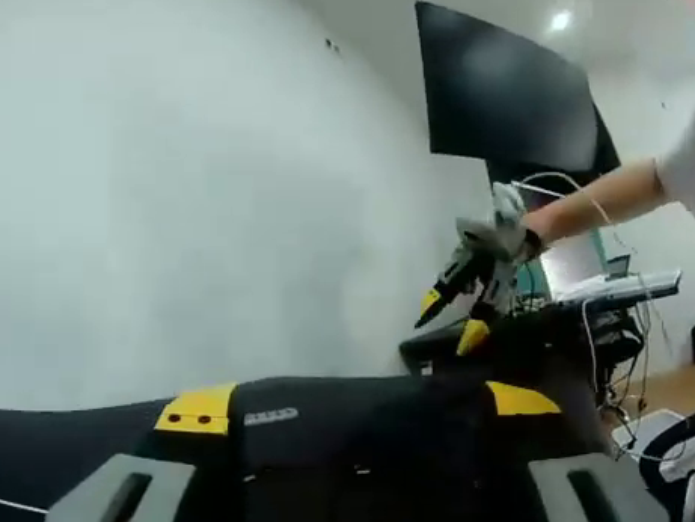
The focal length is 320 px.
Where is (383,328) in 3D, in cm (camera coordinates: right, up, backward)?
(14.5, -27.1, -126.4)

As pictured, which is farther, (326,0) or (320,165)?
(326,0)

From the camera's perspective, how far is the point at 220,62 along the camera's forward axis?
820 millimetres

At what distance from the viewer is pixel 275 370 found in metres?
0.790

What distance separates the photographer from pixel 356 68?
5.353ft

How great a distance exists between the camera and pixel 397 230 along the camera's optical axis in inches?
60.70

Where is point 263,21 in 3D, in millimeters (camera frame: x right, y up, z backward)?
(-363, 994, -1027)

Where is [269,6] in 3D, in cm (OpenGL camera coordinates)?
(-36.8, 114.8, -107.9)

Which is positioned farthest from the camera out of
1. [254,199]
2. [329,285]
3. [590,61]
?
[590,61]

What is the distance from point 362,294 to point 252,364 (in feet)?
1.832

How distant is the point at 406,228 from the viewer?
1.631 metres

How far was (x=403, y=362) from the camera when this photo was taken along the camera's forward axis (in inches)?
52.39

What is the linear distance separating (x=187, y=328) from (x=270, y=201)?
0.452 m

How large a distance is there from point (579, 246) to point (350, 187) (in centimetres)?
90.1

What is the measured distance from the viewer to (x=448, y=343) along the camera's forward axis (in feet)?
4.141

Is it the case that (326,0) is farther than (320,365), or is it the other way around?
(326,0)

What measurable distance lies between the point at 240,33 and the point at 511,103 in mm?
966

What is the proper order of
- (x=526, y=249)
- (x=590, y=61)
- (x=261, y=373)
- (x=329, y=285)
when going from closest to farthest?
(x=526, y=249) → (x=261, y=373) → (x=329, y=285) → (x=590, y=61)

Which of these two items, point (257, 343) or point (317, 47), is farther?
point (317, 47)

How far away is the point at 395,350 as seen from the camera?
4.260 ft

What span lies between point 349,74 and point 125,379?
168.9 centimetres

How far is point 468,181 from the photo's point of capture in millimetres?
2433

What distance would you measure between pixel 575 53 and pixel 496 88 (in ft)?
7.244
